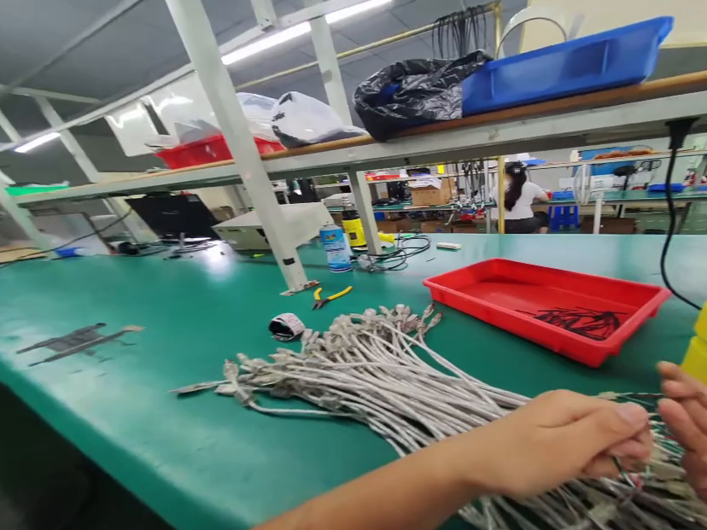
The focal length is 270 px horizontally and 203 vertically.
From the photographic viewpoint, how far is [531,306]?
45.4cm

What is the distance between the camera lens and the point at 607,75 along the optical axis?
0.739ft

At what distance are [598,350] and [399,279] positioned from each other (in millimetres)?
639

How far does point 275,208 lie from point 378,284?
401 millimetres

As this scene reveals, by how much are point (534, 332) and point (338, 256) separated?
677 mm

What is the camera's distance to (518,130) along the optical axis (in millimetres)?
324

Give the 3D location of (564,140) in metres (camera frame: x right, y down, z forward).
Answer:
(0.438, -0.357, 0.456)

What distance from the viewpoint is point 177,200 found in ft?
6.081

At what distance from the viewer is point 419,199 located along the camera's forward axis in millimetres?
3281

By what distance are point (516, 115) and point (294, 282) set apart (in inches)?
27.75

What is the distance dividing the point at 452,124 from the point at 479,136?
46 mm

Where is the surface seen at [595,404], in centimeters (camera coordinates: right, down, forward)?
(13.8, 11.0, 12.5)

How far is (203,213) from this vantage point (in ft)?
6.003

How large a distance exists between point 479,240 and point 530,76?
1.018 meters

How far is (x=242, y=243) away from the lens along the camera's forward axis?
1.702 m

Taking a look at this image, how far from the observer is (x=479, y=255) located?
1130 mm

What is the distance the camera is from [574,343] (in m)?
0.272

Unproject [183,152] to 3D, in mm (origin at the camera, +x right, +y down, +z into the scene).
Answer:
(-432, -402, 880)
